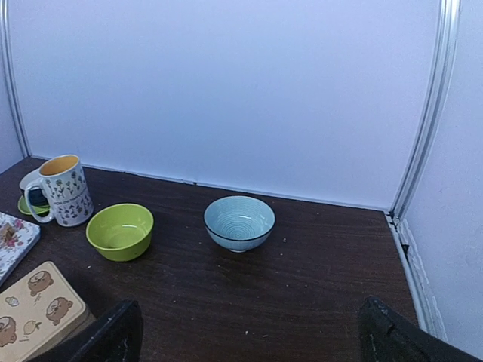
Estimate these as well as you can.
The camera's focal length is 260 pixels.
- how much sideways and how much vertical for the gripper to target the tin lid
[centimeters]
= left 24.7 and down 14.3
- How far must you still advance to be level with the tin lid? [centimeters] Digits only.
= 6.9
